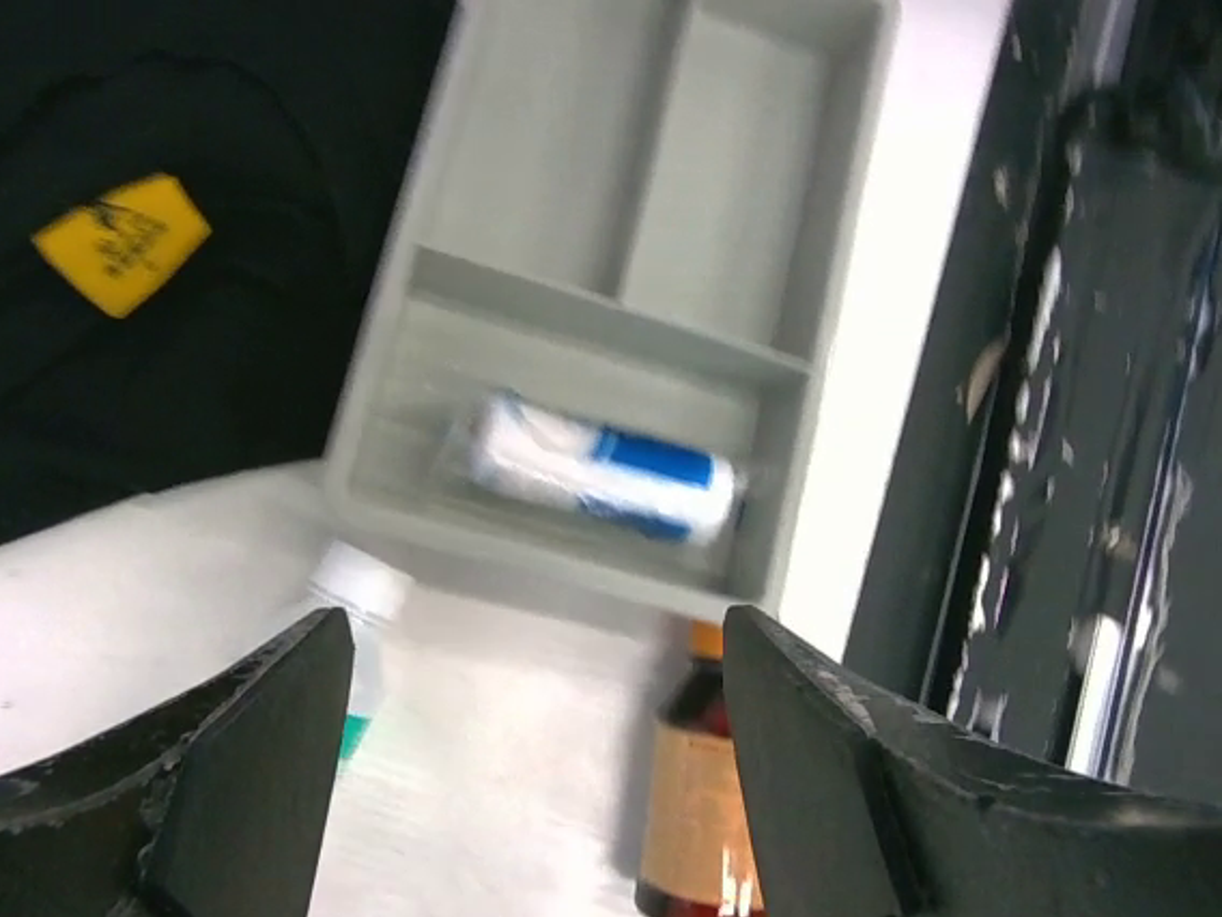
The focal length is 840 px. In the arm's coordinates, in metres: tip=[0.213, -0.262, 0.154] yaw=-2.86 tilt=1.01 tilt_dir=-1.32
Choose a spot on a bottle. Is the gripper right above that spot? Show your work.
Bottle: pixel (698, 887)
Where the gripper would land: (517, 624)
Gap right in the image ~ 0.052 m
Gap up in the image ~ -0.078 m
Image right, in the arm's axes = (cos(yaw), sin(yaw)) = (cos(-2.86), sin(-2.86)) = (-0.961, -0.278)
Image up, in the arm's axes = (-sin(yaw), cos(yaw)) = (0.278, -0.961)
Move = gap right * image right + gap up * image up = 0.052 * (-0.961, -0.278) + (-0.078) * (0.278, -0.961) = (-0.072, 0.061) m
Goal = tip + move = (0.213, -0.262) + (-0.072, 0.061) = (0.141, -0.201) m
Distance to move = sqrt((-0.072)**2 + 0.061**2) = 0.094 m
Lined up (within 0.02 m)? 0.094 >= 0.02, so no
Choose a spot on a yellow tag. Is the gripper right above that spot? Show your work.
Yellow tag: pixel (119, 246)
Where the gripper would land: (517, 624)
Gap right in the image ~ -0.123 m
Gap up in the image ~ 0.115 m
Image right, in the arm's axes = (cos(yaw), sin(yaw)) = (cos(-2.86), sin(-2.86)) = (-0.961, -0.278)
Image up, in the arm's axes = (-sin(yaw), cos(yaw)) = (0.278, -0.961)
Move = gap right * image right + gap up * image up = -0.123 * (-0.961, -0.278) + 0.115 * (0.278, -0.961) = (0.150, -0.076) m
Goal = tip + move = (0.213, -0.262) + (0.150, -0.076) = (0.363, -0.338) m
Distance to move = sqrt(0.150**2 + (-0.076)**2) = 0.168 m
Lined up (within 0.02 m)? 0.168 >= 0.02, so no
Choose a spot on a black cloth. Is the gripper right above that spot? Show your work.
Black cloth: pixel (9, 410)
Where the gripper would land: (517, 624)
Gap right in the image ~ -0.161 m
Gap up in the image ~ 0.067 m
Image right, in the arm's axes = (cos(yaw), sin(yaw)) = (cos(-2.86), sin(-2.86)) = (-0.961, -0.278)
Image up, in the arm's axes = (-sin(yaw), cos(yaw)) = (0.278, -0.961)
Move = gap right * image right + gap up * image up = -0.161 * (-0.961, -0.278) + 0.067 * (0.278, -0.961) = (0.173, -0.020) m
Goal = tip + move = (0.213, -0.262) + (0.173, -0.020) = (0.386, -0.282) m
Distance to move = sqrt(0.173**2 + (-0.020)**2) = 0.174 m
Lined up (within 0.02 m)? 0.174 >= 0.02, so no
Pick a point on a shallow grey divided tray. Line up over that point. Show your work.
Shallow grey divided tray: pixel (665, 119)
Where the gripper would land: (517, 624)
Gap right in the image ~ 0.054 m
Gap up in the image ~ 0.184 m
Image right, in the arm's axes = (cos(yaw), sin(yaw)) = (cos(-2.86), sin(-2.86)) = (-0.961, -0.278)
Image up, in the arm's axes = (-sin(yaw), cos(yaw)) = (0.278, -0.961)
Move = gap right * image right + gap up * image up = 0.054 * (-0.961, -0.278) + 0.184 * (0.278, -0.961) = (-0.001, -0.192) m
Goal = tip + move = (0.213, -0.262) + (-0.001, -0.192) = (0.212, -0.454) m
Distance to move = sqrt((-0.001)**2 + (-0.192)**2) = 0.192 m
Lined up before the move (within 0.02 m)? 0.192 >= 0.02, so no
